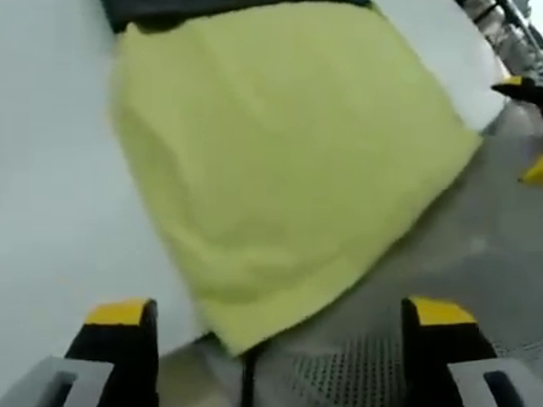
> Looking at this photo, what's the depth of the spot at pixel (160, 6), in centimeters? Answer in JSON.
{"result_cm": 18.0}
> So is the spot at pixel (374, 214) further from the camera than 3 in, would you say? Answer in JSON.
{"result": true}
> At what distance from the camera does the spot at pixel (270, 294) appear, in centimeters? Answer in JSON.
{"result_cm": 16.3}
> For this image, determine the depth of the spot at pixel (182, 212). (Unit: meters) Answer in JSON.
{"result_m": 0.158}
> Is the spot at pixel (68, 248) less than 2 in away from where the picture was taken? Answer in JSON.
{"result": false}
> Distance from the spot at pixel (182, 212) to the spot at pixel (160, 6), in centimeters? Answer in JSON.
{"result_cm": 17.4}
